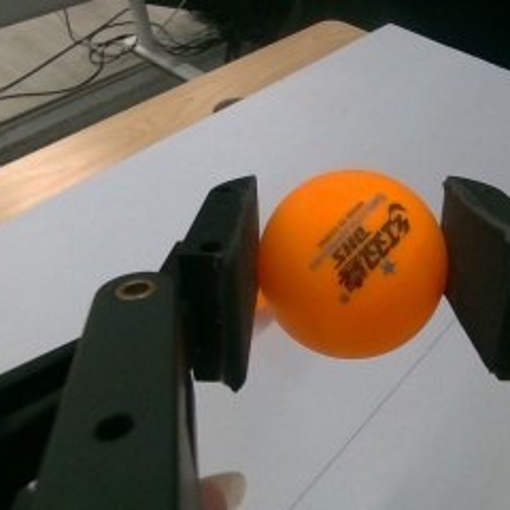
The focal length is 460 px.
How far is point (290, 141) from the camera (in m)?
0.428
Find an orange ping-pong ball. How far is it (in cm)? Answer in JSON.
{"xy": [353, 245], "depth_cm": 10.0}
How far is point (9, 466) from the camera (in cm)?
6.4
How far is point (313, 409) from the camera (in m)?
0.259
